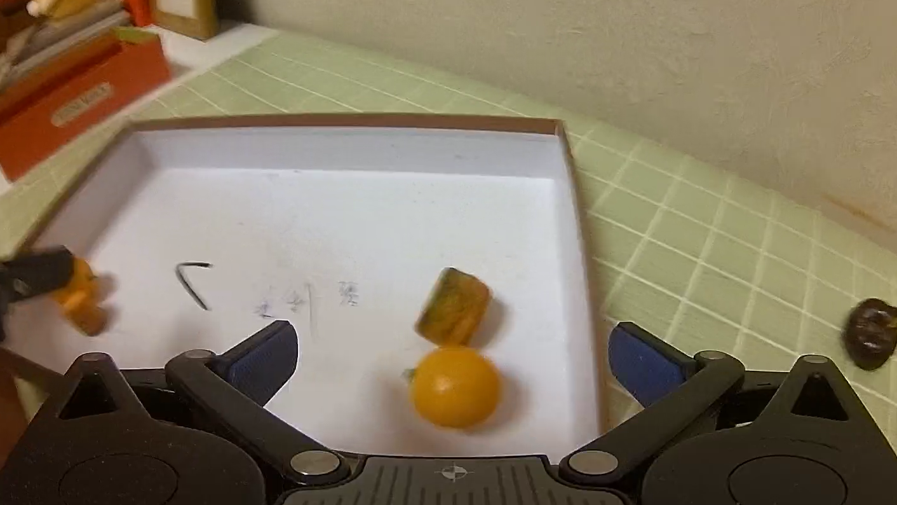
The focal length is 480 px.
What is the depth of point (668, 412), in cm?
6.8
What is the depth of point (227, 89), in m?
0.430
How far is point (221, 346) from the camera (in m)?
0.213
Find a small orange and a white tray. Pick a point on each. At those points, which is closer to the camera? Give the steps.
Small orange: pixel (456, 387), depth ~ 17.0 cm
White tray: pixel (326, 223), depth ~ 28.1 cm
Comparison: 17.0 < 28.1
Closer to the camera: small orange
